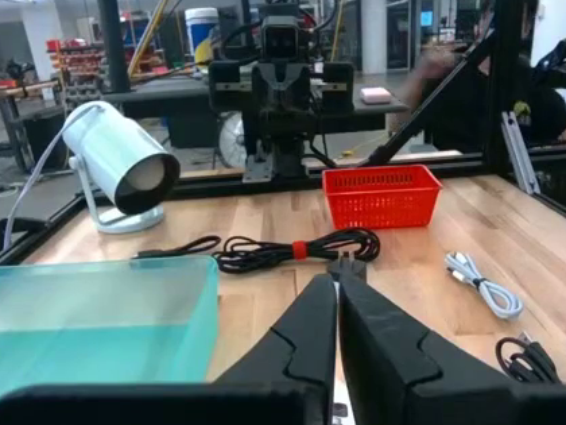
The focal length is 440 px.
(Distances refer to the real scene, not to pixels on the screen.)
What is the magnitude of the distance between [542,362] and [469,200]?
0.387m

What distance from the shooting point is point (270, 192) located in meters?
0.742

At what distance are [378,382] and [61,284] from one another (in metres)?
0.406

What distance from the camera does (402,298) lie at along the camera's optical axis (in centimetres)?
41.9

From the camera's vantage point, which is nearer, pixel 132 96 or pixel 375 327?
pixel 375 327

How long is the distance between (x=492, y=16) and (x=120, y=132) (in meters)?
0.582

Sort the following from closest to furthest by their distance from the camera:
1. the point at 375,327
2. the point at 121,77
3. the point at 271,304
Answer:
the point at 375,327 < the point at 271,304 < the point at 121,77

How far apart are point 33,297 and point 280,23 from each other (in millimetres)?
419

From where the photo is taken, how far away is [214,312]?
39.0cm

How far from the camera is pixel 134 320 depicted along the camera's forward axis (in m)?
0.417

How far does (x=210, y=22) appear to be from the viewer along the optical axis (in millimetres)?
1439

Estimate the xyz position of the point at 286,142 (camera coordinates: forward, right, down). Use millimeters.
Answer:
(732, 6, -117)

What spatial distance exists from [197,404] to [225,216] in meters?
0.631

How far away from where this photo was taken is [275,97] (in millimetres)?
520

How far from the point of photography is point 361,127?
1.096 meters

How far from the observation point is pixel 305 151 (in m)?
0.769

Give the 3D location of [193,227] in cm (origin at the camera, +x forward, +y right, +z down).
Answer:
(63.3, -12.9, 2.1)

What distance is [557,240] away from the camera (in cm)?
50.1

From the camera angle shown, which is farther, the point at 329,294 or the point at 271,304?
the point at 271,304

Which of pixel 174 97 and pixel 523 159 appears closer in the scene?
pixel 523 159

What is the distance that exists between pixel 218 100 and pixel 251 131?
0.167 metres

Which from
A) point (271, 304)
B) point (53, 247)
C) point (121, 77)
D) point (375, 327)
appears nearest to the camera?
point (375, 327)

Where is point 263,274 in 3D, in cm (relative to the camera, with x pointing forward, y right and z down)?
(48.8, -2.2, 6.9)
